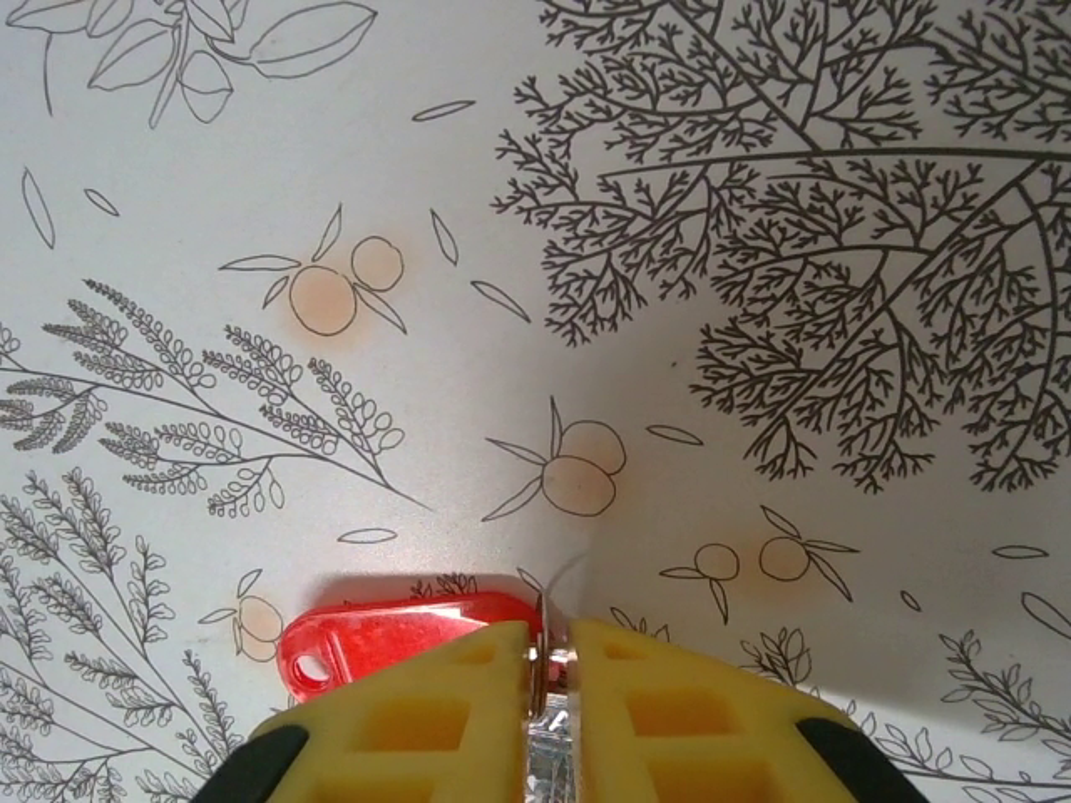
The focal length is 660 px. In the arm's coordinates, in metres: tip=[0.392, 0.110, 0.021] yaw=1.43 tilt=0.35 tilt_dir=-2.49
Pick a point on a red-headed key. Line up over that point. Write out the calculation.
Red-headed key: at (394, 643)
Going straight down, the gripper lands at: (562, 619)
Offset right in the image ~ -0.028 m
Offset up in the image ~ -0.008 m
Image right, in the arm's axes = (cos(yaw), sin(yaw)) = (cos(1.43), sin(1.43)) = (0.140, 0.990)
Image up, in the arm's axes = (-sin(yaw), cos(yaw)) = (-0.990, 0.140)
Move = offset right * image right + offset up * image up = -0.028 * (0.140, 0.990) + (-0.008) * (-0.990, 0.140) = (0.004, -0.029) m
Goal = tip + move = (0.392, 0.110) + (0.004, -0.029) = (0.396, 0.081) m
Distance to move = sqrt(0.004**2 + (-0.029)**2) = 0.029 m
Lined up before the move (within 0.02 m)? 0.029 >= 0.02, so no
